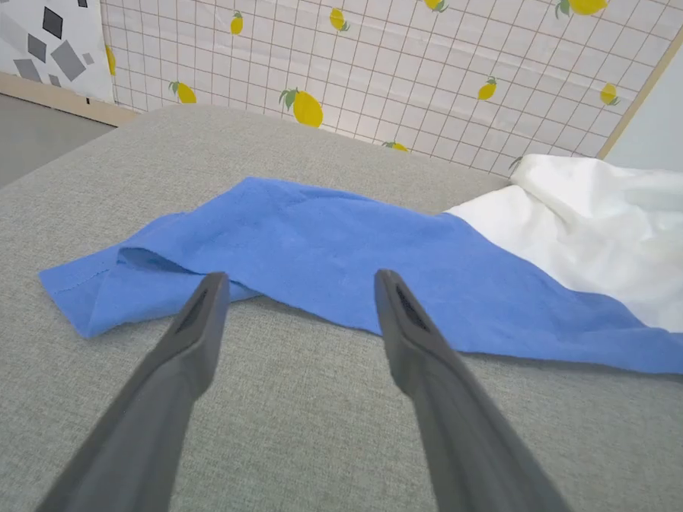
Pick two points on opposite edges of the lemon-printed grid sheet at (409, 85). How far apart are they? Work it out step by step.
Actual size ≈ 126.5 cm
Edge pixels: (114, 85), (643, 85)
Size in the image = 643 − 114 = 529 px
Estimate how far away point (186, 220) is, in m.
0.207
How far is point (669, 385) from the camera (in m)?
0.214
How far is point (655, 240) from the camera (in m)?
0.321
